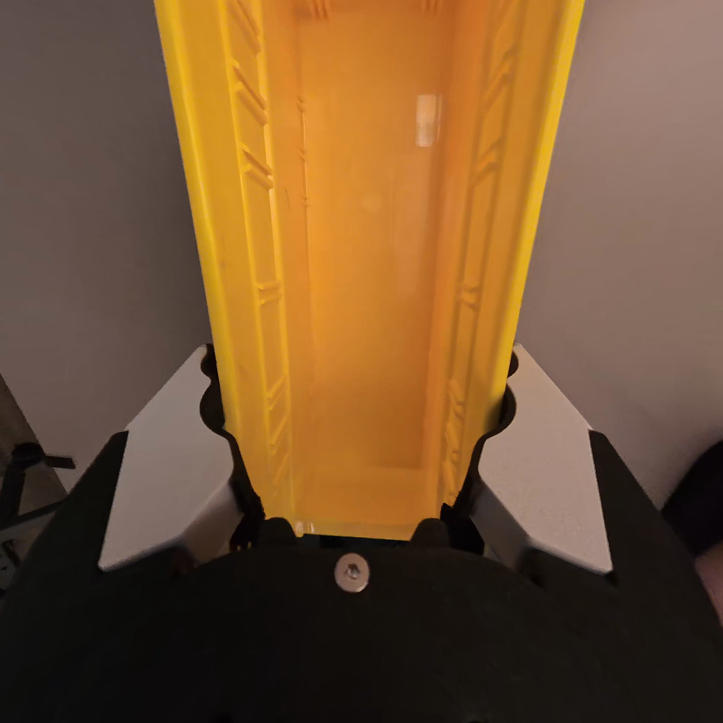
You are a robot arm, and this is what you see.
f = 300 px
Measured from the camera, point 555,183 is 0.250 metres away.
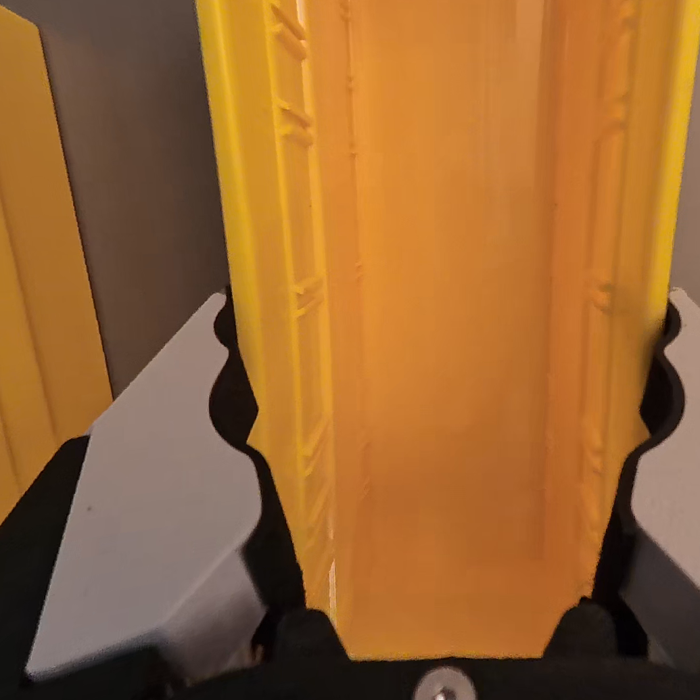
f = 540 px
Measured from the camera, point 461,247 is 0.202 metres away.
